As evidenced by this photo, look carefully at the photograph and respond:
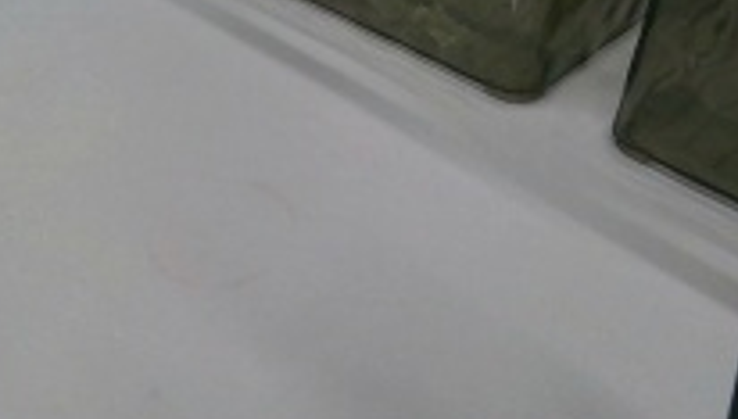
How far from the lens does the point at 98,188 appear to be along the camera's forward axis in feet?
0.702

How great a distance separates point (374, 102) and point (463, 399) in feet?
0.353

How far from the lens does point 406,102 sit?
24.3 centimetres

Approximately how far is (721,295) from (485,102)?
0.088 meters

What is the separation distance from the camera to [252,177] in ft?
0.714

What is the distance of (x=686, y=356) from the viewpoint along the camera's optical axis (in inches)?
6.90

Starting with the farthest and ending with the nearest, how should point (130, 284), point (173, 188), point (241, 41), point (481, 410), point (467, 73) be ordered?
point (241, 41), point (467, 73), point (173, 188), point (130, 284), point (481, 410)

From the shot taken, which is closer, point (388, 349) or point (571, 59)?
point (388, 349)

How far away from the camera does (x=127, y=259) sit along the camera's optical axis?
0.637ft

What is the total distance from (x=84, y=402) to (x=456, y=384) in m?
0.081

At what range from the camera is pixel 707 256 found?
19.7 cm

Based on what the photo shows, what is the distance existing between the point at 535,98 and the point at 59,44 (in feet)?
0.533

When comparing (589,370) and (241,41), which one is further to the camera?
(241,41)

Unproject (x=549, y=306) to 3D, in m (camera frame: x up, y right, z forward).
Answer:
(-0.023, 0.041, 0.185)

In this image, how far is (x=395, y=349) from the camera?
0.175 meters

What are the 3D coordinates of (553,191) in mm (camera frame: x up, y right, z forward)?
(4, 48, 214)

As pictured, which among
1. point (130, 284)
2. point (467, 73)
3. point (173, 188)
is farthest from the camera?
point (467, 73)

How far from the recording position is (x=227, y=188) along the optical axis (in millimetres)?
214

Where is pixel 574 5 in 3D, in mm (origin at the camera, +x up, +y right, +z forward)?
(56, 56, 230)

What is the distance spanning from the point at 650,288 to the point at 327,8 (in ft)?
0.489

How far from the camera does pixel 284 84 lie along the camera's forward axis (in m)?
0.250

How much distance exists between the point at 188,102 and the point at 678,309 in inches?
5.94

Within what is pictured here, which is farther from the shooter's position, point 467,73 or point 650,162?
point 467,73
